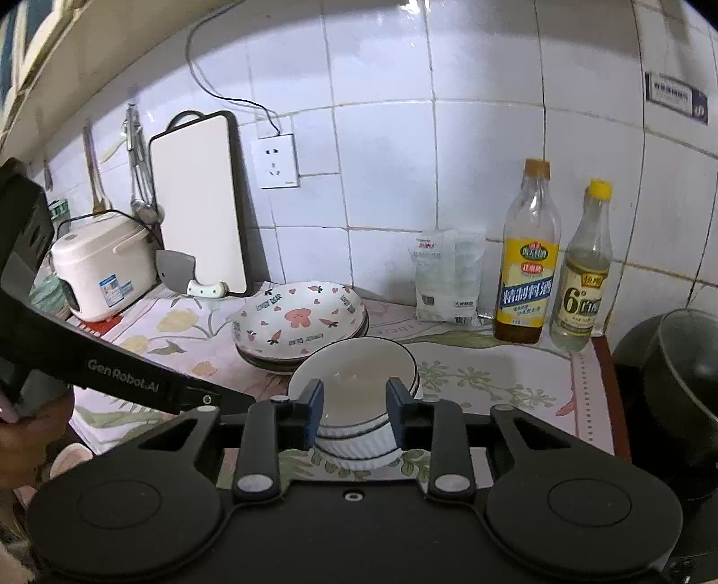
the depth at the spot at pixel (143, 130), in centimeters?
57.9 centimeters, roughly.
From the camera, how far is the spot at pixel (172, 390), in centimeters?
The spot at pixel (172, 390) sits about 19.3 centimeters away.
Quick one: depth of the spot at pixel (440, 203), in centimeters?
45.4 centimeters from the camera.
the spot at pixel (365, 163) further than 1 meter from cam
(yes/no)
No
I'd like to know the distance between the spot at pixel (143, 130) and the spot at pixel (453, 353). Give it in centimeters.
Roughly 80.3 centimeters in a straight line.
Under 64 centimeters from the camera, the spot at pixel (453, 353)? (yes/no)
Yes
